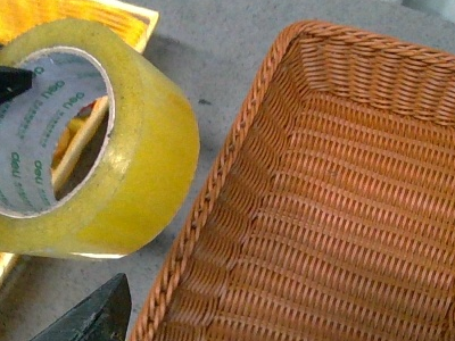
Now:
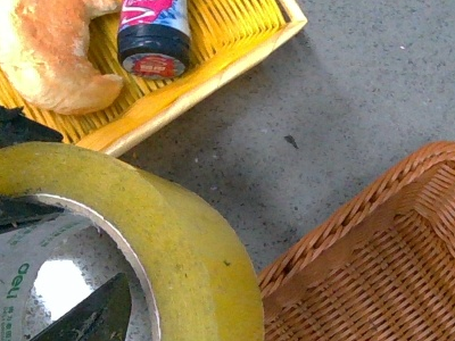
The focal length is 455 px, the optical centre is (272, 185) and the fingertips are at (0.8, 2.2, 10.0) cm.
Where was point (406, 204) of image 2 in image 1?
[304, 89]
